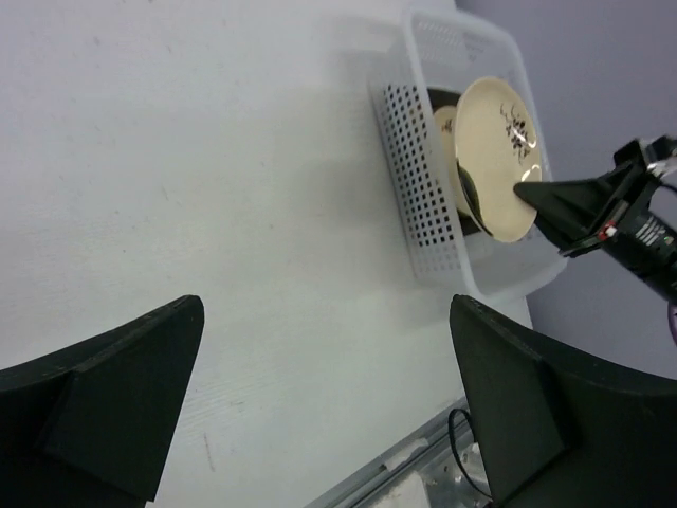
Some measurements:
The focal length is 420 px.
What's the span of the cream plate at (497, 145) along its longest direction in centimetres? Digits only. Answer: 16.7
